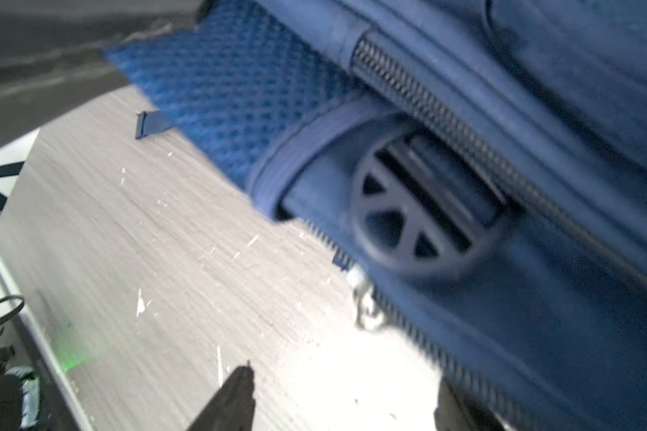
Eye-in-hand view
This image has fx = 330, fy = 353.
Q1. Which side, left or right, should the arm veer to deliberately nudge the bag at (527,87)?
A1. right

Q2. Which side edge of the image, left or right, would the bag at (527,87) reach if pushed sideways along the longest route out?
A2. left

